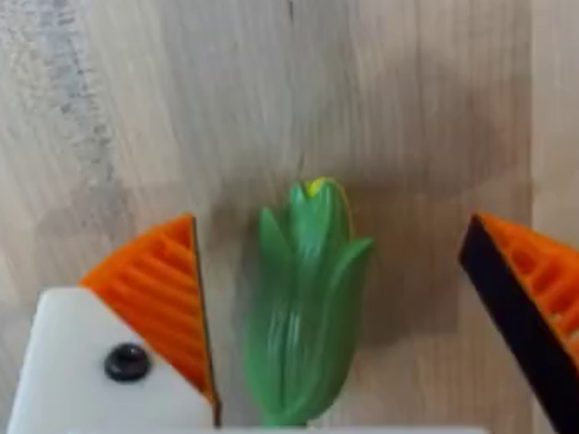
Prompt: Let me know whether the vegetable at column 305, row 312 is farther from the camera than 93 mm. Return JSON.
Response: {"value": true}

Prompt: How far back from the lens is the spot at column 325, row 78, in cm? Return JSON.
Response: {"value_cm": 19.7}

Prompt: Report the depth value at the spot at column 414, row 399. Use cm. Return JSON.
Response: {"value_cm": 26.1}

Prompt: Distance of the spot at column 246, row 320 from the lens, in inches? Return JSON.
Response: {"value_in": 8.7}

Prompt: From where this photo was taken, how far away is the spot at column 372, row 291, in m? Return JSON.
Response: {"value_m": 0.234}

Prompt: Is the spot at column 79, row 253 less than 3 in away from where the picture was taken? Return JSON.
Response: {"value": false}

